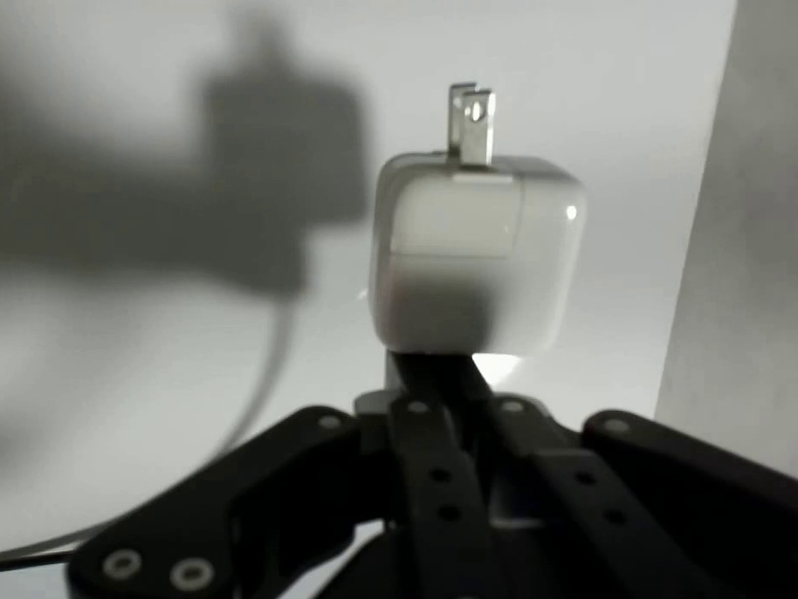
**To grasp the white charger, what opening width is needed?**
1.8 inches

